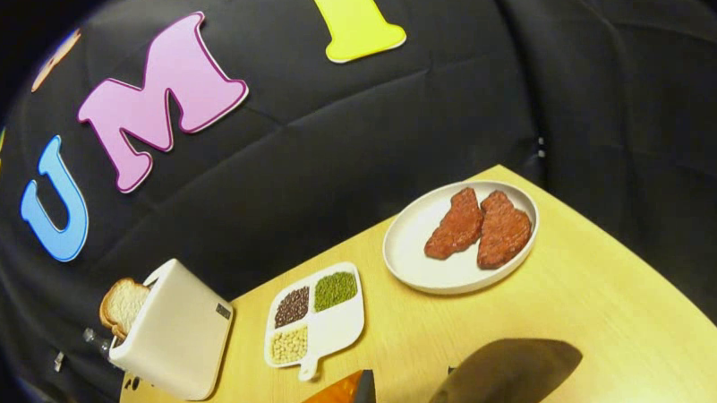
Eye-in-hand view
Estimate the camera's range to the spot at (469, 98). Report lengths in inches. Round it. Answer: The camera is 22 in from the spot at (469, 98).
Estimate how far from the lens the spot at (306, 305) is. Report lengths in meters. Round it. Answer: It's 0.37 m away.
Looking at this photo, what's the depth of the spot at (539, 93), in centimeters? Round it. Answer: The depth is 56 cm.
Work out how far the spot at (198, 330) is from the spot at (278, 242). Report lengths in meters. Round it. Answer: Roughly 0.28 m in a straight line.
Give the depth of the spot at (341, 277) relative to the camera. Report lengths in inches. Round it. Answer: Around 15 in.
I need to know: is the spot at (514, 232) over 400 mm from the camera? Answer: No
